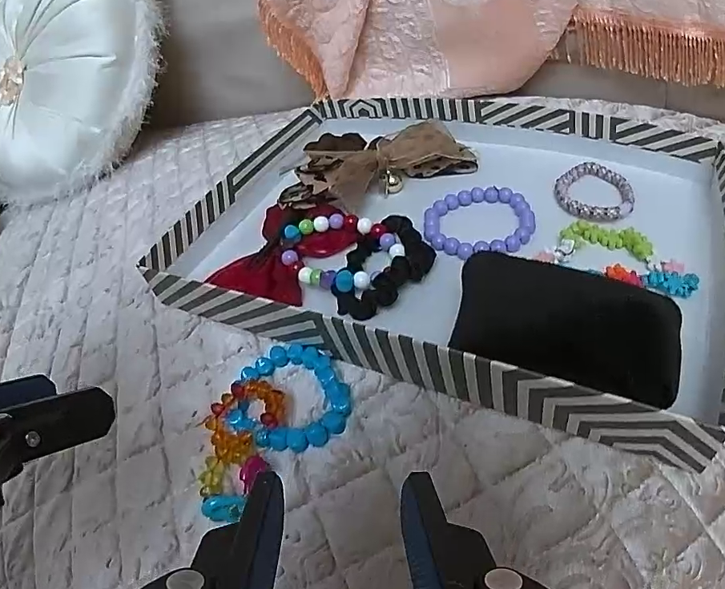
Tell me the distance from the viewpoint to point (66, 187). 53.5 centimeters
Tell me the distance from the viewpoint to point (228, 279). 29.2 centimeters
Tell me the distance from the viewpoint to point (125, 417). 25.0 centimeters
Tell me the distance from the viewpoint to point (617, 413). 15.9 centimeters
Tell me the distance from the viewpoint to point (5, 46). 49.2 centimeters
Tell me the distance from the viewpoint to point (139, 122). 51.8 centimeters
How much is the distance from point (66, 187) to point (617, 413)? 62.4 centimeters
